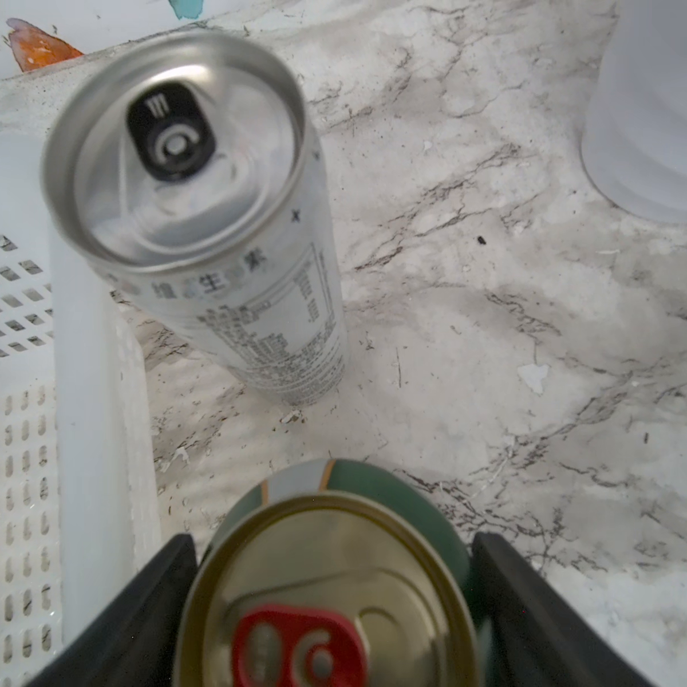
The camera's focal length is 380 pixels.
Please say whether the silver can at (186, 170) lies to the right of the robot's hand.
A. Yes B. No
B.
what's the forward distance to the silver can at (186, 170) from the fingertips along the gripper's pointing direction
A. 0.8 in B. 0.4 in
A.
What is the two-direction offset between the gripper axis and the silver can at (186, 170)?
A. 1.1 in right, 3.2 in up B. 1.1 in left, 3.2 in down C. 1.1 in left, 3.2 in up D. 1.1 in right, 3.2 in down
C.
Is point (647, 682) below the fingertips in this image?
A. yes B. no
A.
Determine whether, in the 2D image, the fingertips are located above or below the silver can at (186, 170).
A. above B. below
B.
